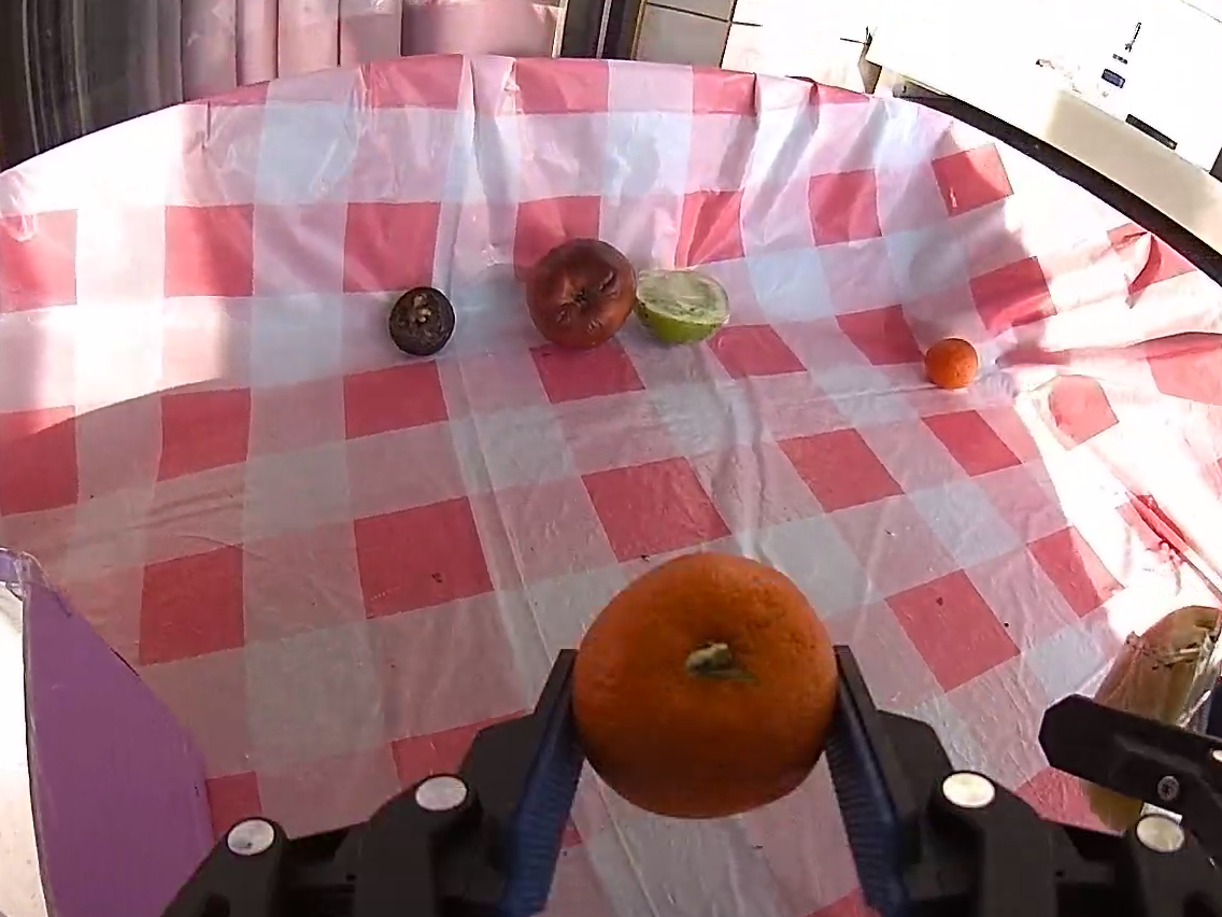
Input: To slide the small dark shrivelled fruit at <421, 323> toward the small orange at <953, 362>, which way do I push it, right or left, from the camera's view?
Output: Right
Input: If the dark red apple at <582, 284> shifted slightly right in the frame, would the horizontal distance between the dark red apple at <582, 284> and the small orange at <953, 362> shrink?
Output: Yes
